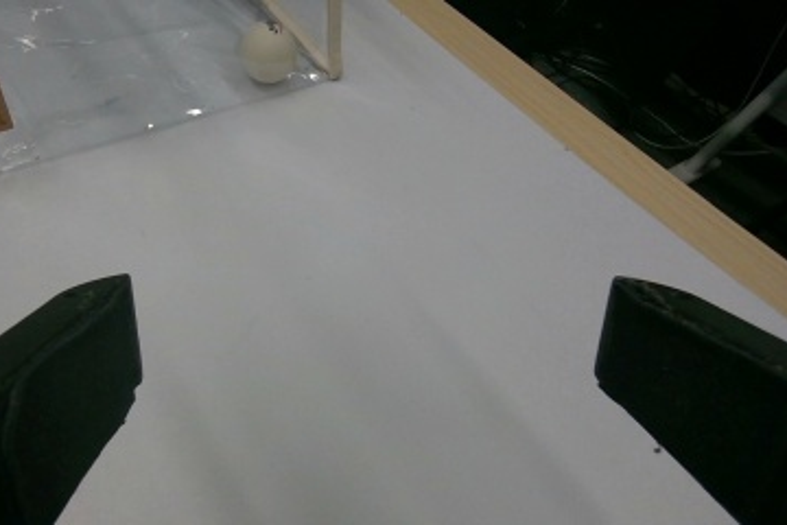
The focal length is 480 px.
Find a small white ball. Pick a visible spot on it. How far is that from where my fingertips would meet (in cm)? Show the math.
Where the fingertips would meet: pixel (364, 289), depth ≈ 11.2 cm
Small white ball: pixel (267, 42), depth ≈ 31.7 cm
Ahead = object depth - fingertip depth = 31.7 - 11.2 = 20.5 cm
Right of the fingertips ≈ -4.9 cm
Down from the fingertips ≈ -15.3 cm
Straight-line distance = √(ahead² + right² + down²) = √(20.5² + (-4.9)² + (-15.3)²) = 26.0 cm
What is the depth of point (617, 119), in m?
1.496
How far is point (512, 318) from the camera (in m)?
0.257
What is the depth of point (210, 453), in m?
0.195
